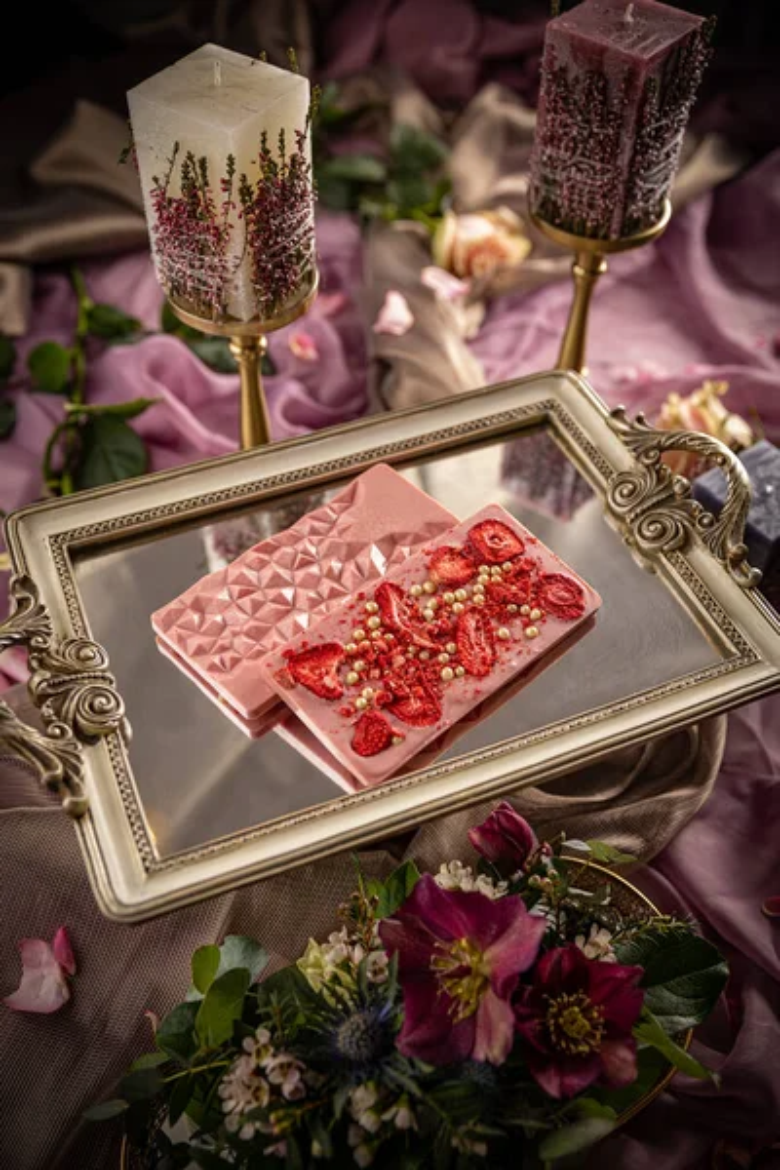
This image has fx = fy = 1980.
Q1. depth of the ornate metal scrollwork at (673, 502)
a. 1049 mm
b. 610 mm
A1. a

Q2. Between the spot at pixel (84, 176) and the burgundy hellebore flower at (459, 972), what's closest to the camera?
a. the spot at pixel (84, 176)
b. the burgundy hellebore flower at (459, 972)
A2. b

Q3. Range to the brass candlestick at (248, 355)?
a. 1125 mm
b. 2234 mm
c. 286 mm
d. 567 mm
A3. a

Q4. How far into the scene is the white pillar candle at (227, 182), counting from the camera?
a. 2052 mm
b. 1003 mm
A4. b

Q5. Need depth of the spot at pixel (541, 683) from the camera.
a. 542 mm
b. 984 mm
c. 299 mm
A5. b

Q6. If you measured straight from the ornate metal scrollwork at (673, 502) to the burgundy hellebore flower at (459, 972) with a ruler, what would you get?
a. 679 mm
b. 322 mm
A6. b

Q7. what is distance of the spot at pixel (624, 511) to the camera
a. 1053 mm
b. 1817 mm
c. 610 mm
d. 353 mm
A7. a

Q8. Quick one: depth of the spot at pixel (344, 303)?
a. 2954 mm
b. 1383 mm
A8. b

